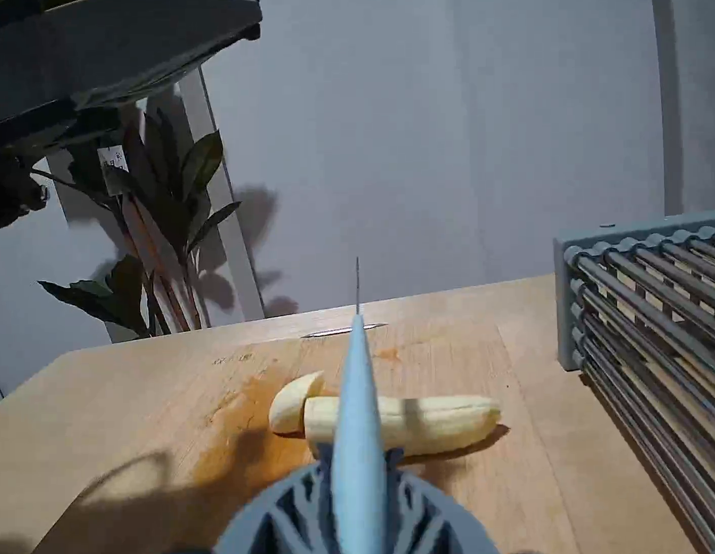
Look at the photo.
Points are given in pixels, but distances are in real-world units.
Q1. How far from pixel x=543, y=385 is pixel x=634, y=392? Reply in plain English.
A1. They're about 0.09 m apart.

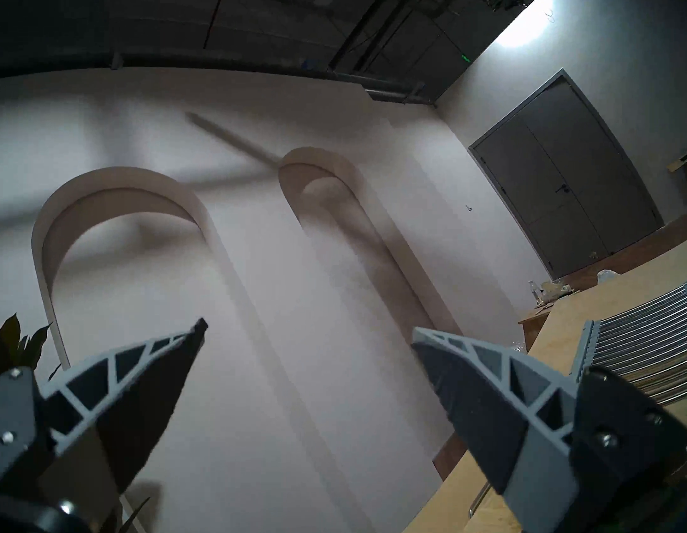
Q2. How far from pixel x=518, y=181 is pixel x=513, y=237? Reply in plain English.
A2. They're about 0.79 m apart.

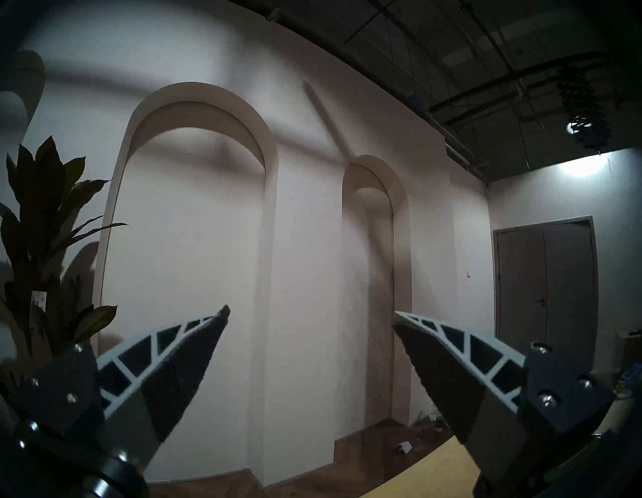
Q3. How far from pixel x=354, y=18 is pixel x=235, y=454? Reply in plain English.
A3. They're about 4.84 m apart.

